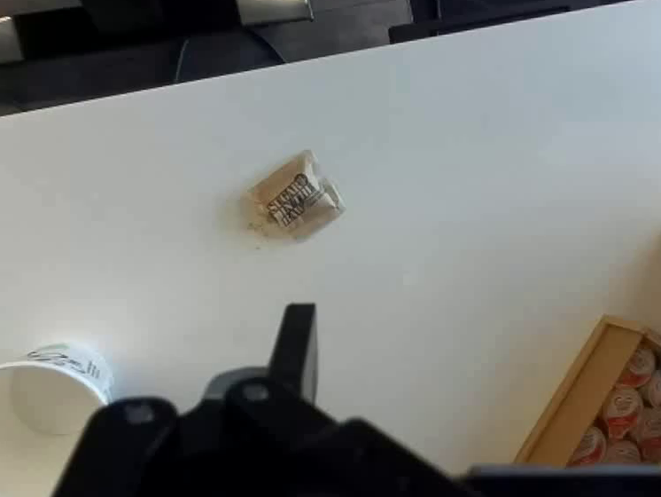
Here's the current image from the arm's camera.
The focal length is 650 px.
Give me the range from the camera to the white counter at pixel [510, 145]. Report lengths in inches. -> 19.4
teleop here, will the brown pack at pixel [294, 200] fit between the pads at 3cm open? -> no
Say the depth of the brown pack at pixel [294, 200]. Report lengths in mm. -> 447
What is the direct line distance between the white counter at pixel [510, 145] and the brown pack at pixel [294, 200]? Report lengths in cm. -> 17.1
